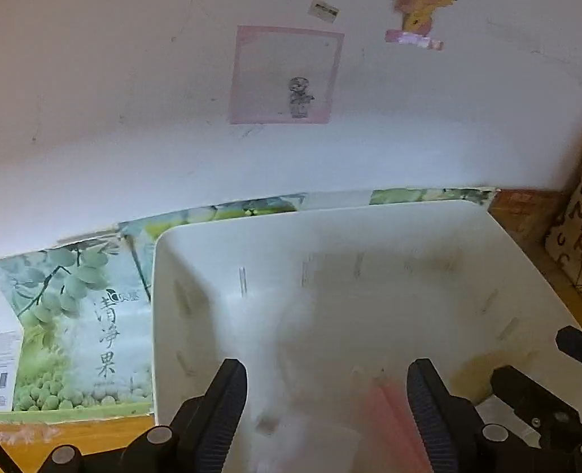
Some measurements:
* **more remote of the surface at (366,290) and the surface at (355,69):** The surface at (366,290)
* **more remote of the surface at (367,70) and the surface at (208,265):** The surface at (208,265)
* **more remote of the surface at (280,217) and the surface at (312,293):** The surface at (312,293)
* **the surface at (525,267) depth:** 256 mm
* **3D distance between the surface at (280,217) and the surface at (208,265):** 75 mm
